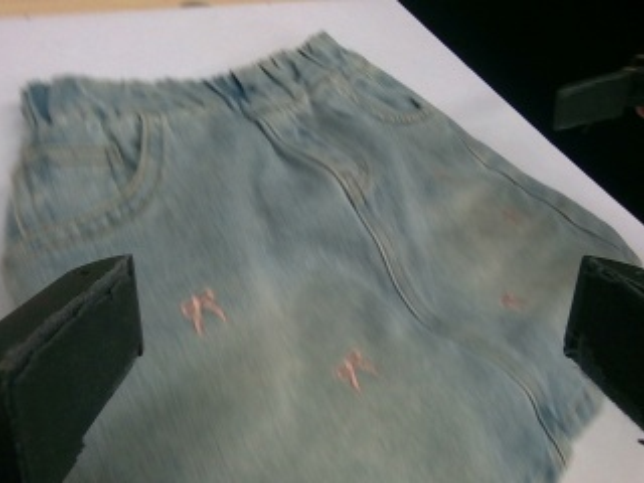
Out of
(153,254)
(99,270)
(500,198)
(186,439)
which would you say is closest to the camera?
(99,270)

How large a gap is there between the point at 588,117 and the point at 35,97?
0.967 ft

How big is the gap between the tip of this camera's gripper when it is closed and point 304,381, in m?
0.089

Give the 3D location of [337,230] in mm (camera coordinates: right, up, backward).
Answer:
(8, 6, -230)

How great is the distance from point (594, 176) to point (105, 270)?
51.2 centimetres

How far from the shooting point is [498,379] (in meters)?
0.225

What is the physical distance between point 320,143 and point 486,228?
0.135 m

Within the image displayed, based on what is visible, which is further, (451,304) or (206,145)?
(451,304)

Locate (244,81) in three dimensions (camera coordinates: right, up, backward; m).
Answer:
(-0.049, 0.102, -0.277)

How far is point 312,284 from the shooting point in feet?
0.695

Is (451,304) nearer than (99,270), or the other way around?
(99,270)

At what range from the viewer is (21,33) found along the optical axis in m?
0.252

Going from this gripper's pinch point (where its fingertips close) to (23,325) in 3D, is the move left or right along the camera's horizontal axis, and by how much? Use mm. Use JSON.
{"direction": "left", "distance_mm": 48}

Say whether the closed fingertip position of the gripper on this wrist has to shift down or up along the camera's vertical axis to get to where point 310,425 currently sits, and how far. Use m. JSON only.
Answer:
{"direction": "down", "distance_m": 0.067}

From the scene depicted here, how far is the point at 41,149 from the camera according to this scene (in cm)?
18.1

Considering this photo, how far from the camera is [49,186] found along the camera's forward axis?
0.561ft

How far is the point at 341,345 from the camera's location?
20.1 centimetres

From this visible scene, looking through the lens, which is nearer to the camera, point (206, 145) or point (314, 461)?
point (314, 461)

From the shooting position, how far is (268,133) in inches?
9.85

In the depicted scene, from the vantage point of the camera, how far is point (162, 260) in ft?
0.580

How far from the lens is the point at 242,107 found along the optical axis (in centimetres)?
25.8

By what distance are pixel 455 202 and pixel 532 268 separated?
7.3 cm

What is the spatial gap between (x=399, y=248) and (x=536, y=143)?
0.283 meters

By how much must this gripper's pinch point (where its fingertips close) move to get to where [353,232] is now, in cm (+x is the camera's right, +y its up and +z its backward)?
(0.9, 1.2, -12.1)

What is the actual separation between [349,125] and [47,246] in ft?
0.611

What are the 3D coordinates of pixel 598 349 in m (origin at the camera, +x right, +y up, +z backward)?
(0.050, -0.019, -0.079)

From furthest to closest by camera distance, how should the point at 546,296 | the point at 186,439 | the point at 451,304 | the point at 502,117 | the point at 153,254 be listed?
1. the point at 502,117
2. the point at 546,296
3. the point at 451,304
4. the point at 153,254
5. the point at 186,439
